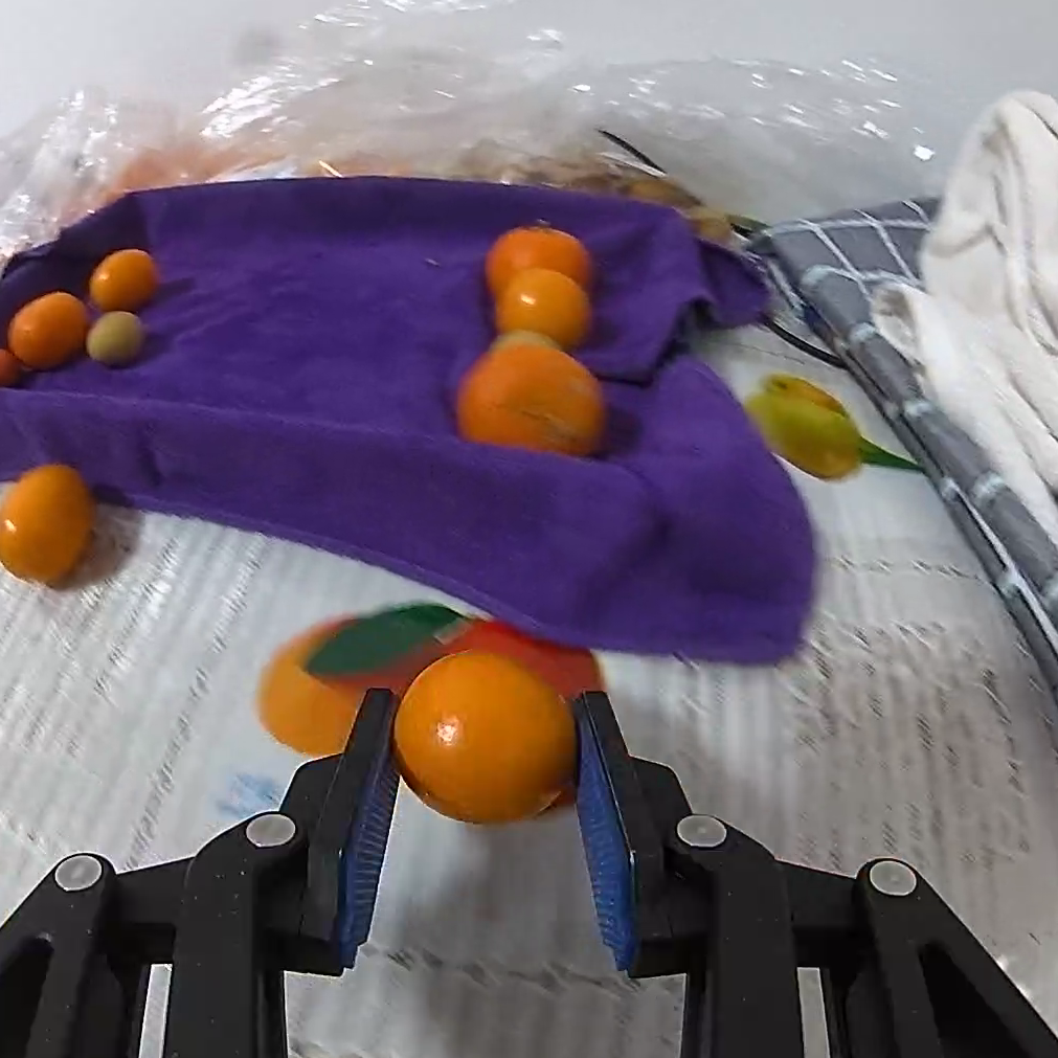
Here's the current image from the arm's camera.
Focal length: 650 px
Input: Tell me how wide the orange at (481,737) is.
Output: The orange at (481,737): about 0.030 m.
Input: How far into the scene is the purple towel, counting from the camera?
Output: I'd say 0.257 m.
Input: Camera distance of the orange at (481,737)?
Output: Approximately 0.099 m.
